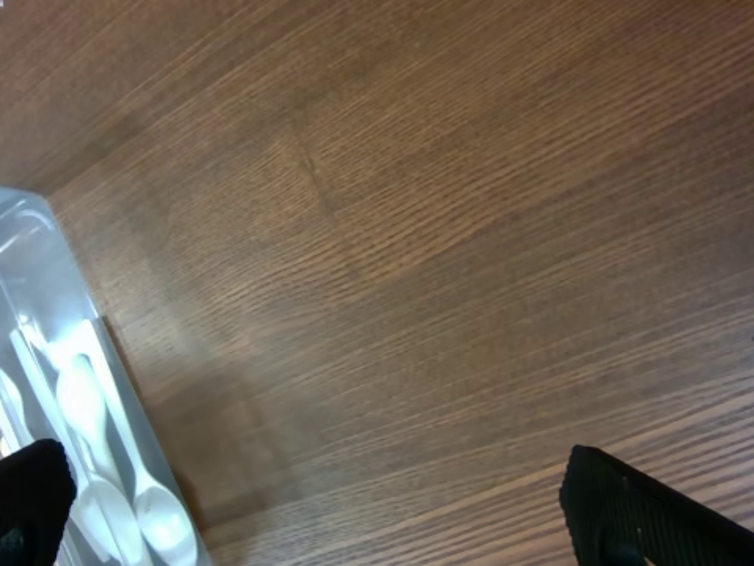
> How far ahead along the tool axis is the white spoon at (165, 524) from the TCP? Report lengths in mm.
150 mm.
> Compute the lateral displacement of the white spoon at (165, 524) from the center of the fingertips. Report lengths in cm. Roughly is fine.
9 cm to the left.
